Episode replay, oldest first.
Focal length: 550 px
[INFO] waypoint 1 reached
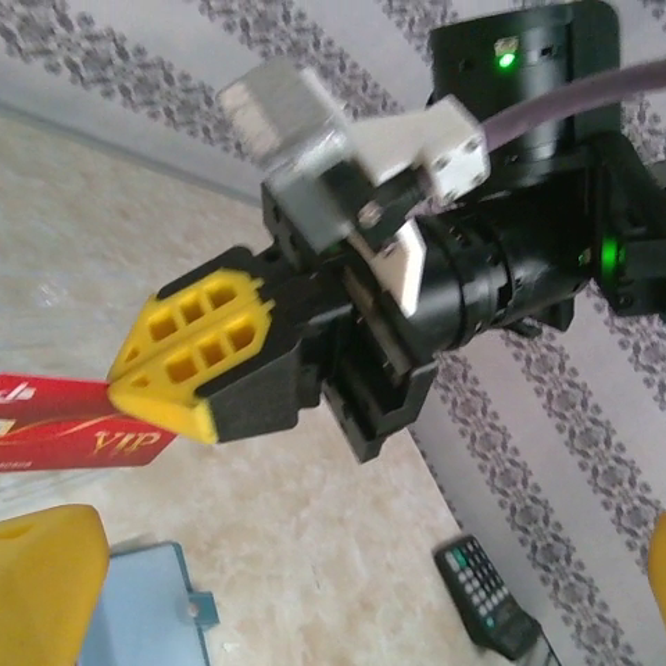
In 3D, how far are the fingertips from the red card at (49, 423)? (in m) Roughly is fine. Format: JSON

{"estimate_m": 0.14}

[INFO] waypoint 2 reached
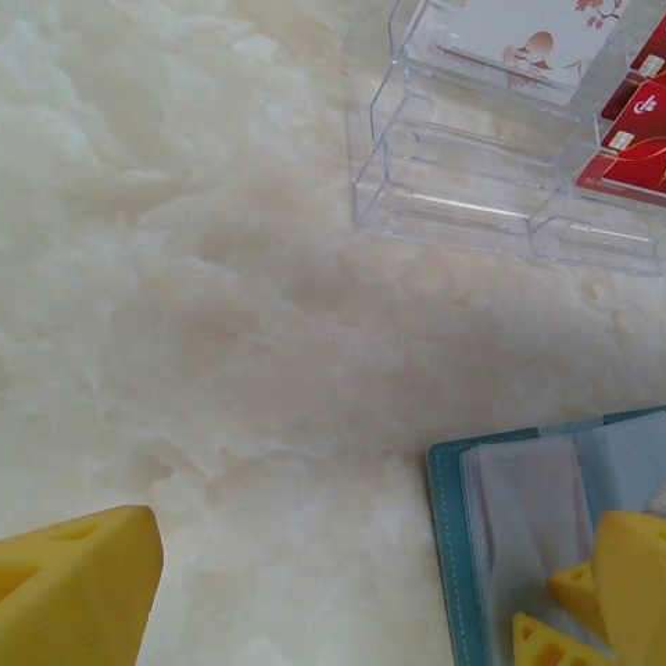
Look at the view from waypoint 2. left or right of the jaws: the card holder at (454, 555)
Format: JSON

{"estimate": "right"}

